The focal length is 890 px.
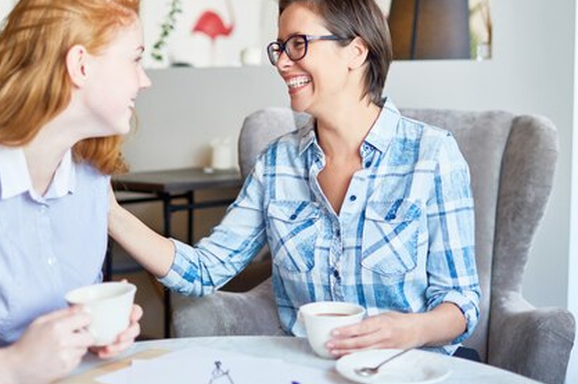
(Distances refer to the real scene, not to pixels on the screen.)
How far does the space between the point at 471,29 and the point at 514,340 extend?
1.23 meters

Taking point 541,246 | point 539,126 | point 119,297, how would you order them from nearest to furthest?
point 119,297
point 539,126
point 541,246

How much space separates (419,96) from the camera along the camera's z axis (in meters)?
2.65

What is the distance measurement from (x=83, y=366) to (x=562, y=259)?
1.54 meters

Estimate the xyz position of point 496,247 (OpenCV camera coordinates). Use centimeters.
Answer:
(48, 13, 206)

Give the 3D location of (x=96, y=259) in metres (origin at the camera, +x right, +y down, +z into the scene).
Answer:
(-0.30, 0.11, 1.42)

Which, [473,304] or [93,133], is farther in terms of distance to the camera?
[473,304]

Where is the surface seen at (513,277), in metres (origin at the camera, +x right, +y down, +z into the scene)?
(0.51, 0.20, 2.02)

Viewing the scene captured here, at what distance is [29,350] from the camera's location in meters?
1.05

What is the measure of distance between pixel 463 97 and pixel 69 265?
58.4 inches

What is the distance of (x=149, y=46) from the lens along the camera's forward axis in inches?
179

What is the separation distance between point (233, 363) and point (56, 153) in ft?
1.31

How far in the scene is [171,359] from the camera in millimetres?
1205

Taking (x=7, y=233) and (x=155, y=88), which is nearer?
(x=7, y=233)

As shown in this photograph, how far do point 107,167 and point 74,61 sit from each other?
0.26m

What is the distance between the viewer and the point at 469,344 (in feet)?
6.75

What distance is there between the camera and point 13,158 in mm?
1210

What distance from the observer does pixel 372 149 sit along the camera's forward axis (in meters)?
1.73

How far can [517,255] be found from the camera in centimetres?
202

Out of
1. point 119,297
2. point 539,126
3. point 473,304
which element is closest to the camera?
point 119,297

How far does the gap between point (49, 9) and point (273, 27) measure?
2.48 metres

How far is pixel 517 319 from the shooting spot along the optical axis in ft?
5.92

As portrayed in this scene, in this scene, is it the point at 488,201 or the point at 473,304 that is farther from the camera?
the point at 488,201
